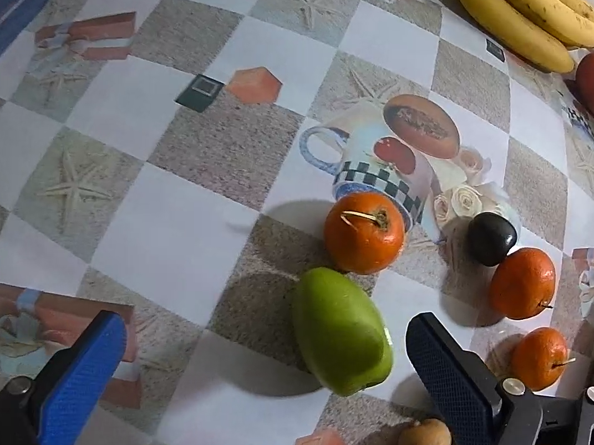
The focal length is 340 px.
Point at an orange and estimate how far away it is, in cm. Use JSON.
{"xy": [364, 232], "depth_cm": 13.4}
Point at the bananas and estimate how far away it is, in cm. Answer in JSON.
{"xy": [519, 1], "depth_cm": 18.7}
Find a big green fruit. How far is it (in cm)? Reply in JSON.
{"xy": [339, 331], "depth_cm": 12.0}
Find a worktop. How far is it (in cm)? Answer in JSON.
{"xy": [170, 211], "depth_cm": 16.5}
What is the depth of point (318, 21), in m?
0.207
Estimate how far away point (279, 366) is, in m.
0.145
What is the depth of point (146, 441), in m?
0.128
